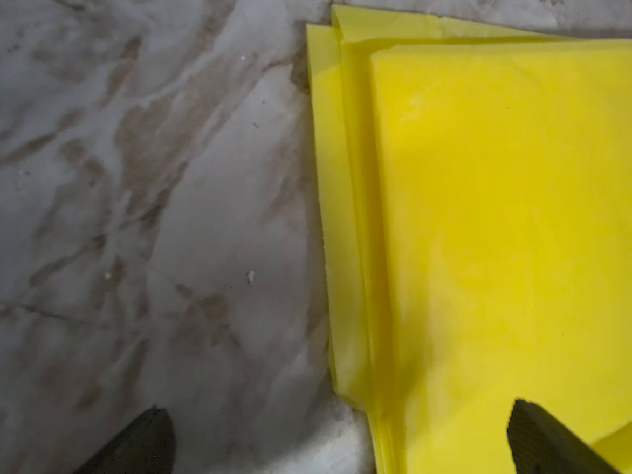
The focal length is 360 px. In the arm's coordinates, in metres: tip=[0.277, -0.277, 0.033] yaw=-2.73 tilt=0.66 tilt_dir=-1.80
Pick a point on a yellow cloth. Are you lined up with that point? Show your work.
Yellow cloth: pixel (540, 207)
Going straight down, the gripper lands at: (316, 392)
Gap right in the picture ≈ 0.083 m
Gap up in the picture ≈ 0.055 m
Picture right, in the arm's axes = (cos(yaw), sin(yaw)) = (cos(-2.73), sin(-2.73)) = (-0.916, -0.400)
Picture up, in the arm's axes = (-sin(yaw), cos(yaw)) = (0.400, -0.916)
Move = gap right * picture right + gap up * picture up = 0.083 * (-0.916, -0.400) + 0.055 * (0.400, -0.916) = (-0.054, -0.084) m
New position = tip + move = (0.277, -0.277) + (-0.054, -0.084) = (0.223, -0.361) m
Distance to move = sqrt((-0.054)^2 + (-0.084)^2) = 0.100 m
Lined up (within 0.02 m)? 0.100 >= 0.02, so no
